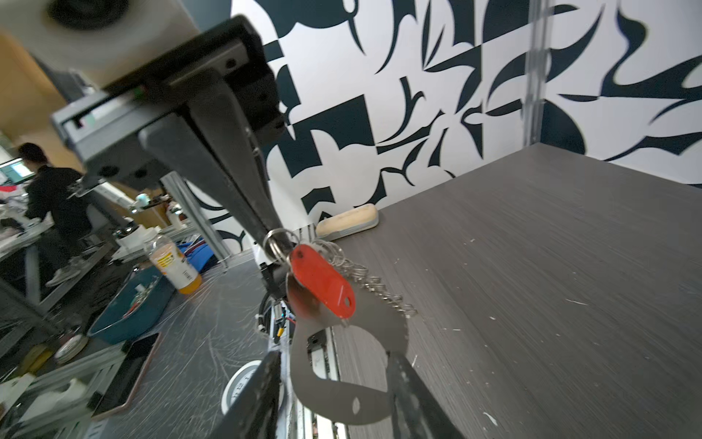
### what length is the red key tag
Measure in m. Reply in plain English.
In real life, the red key tag is about 0.05 m long.

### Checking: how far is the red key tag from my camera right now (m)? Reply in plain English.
From where the picture was taken, the red key tag is about 0.13 m away.

